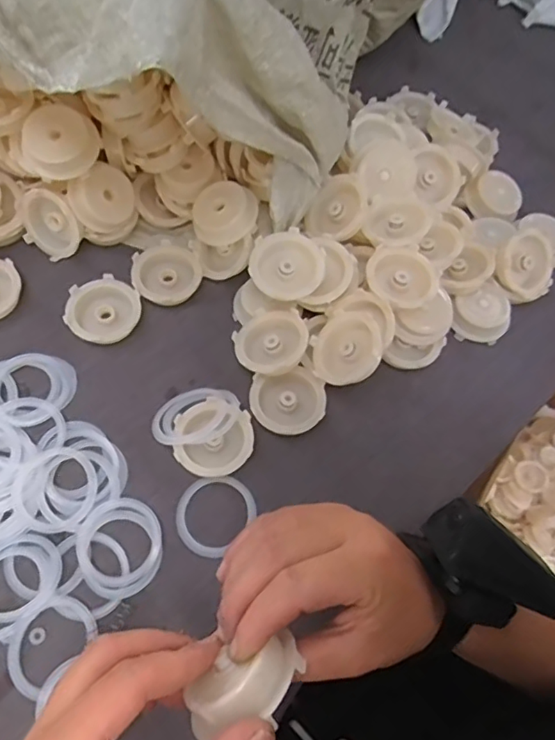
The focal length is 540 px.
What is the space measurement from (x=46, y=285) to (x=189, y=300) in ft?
0.37

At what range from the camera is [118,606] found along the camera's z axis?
0.34m

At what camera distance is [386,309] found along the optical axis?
15.21 inches

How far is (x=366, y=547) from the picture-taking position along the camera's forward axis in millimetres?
231

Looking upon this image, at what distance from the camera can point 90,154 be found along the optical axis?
0.39 m

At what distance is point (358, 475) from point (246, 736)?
0.21m

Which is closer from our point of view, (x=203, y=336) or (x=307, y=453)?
(x=307, y=453)

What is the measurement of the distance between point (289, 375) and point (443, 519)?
0.584 ft

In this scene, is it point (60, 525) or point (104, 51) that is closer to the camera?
point (104, 51)

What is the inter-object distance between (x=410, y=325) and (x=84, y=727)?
0.33 m

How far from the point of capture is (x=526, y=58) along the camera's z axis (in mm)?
579

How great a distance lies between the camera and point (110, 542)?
1.159ft

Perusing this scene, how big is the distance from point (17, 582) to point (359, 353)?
27.0cm

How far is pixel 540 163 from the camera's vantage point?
553mm

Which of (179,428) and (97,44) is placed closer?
(97,44)

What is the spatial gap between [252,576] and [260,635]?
23mm

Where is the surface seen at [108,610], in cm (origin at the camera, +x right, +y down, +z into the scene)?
(-10.5, 15.0, 33.8)

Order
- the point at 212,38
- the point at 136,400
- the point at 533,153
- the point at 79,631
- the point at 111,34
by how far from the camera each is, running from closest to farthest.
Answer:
the point at 111,34
the point at 212,38
the point at 79,631
the point at 136,400
the point at 533,153

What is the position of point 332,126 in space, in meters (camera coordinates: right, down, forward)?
(0.038, -0.167, 0.372)

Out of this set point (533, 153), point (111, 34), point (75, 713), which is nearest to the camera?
point (75, 713)

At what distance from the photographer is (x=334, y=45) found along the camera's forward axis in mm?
427

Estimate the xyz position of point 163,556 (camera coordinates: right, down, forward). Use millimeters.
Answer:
(-74, 121, 351)

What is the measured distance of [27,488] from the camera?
1.153 ft
